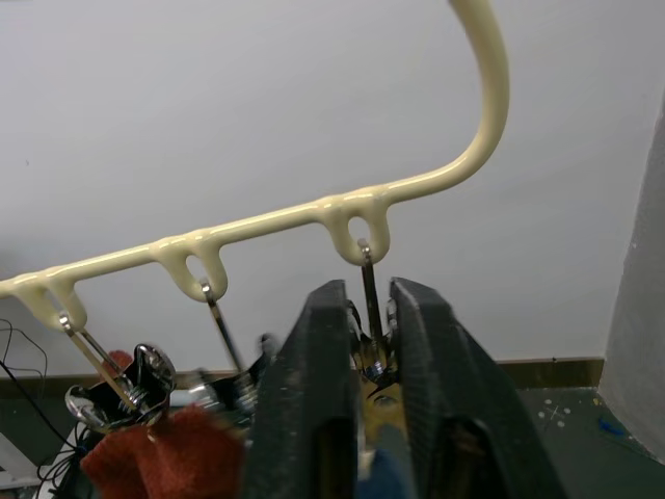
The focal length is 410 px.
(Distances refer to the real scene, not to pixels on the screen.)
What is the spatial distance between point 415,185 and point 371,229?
0.056ft

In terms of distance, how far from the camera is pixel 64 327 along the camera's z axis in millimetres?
129

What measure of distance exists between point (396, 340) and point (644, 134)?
0.796 metres

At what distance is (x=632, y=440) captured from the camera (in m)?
0.904

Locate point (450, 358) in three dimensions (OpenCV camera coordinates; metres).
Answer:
(0.020, 0.019, 0.069)

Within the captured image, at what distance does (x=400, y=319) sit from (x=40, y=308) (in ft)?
0.377

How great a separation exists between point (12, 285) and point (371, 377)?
11.4cm

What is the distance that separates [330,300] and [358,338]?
15 mm

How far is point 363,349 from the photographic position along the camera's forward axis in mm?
102

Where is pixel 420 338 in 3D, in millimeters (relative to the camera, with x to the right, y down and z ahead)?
(16, 17, 75)

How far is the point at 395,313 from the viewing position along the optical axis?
9.8 centimetres

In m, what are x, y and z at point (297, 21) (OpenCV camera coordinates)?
(-0.060, -0.375, 0.672)

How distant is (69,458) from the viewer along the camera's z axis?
101.3 centimetres

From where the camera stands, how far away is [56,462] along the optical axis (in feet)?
3.356

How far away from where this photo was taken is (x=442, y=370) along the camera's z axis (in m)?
0.067

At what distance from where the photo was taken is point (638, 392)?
0.818 metres

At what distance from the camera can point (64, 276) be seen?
12.9 cm
